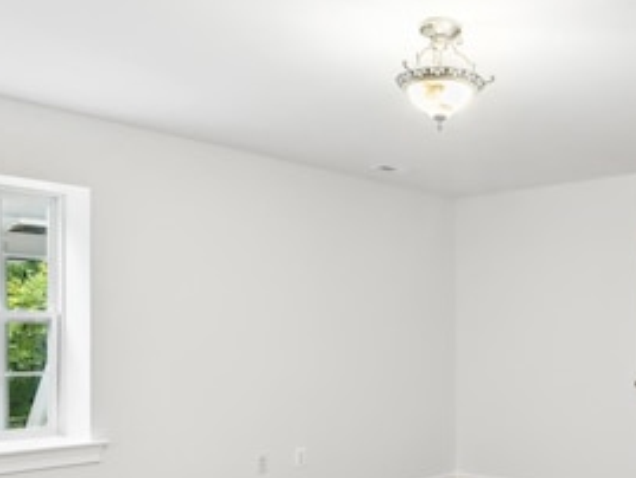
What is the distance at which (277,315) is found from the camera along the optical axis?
536 cm

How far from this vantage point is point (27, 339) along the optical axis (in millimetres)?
4557

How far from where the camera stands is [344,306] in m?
5.76

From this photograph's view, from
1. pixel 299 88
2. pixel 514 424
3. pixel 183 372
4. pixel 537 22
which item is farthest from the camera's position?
pixel 514 424

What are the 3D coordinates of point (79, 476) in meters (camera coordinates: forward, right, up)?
(4.40, -1.25, -1.28)

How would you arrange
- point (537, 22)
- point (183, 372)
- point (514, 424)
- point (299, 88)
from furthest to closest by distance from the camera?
point (514, 424)
point (183, 372)
point (299, 88)
point (537, 22)

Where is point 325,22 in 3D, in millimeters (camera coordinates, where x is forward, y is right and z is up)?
(3116, 47, 791)

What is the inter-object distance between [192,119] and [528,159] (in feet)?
6.93

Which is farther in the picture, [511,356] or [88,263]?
[511,356]

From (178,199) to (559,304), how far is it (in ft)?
9.40

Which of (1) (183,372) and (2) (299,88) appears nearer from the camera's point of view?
(2) (299,88)

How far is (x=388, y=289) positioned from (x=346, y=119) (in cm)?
199

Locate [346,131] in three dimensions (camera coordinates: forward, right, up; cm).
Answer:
(469, 18, 60)

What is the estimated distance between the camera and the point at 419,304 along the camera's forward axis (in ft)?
20.7

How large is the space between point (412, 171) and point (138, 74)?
2.33 meters

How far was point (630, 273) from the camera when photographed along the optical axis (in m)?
5.42

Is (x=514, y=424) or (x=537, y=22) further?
(x=514, y=424)

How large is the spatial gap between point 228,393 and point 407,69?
2.64m

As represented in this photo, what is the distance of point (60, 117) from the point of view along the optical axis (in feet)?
15.0

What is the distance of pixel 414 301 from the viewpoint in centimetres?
628

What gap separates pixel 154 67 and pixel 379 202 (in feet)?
8.64

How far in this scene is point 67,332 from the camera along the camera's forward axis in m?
4.61

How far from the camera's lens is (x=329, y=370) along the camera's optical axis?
5620 mm
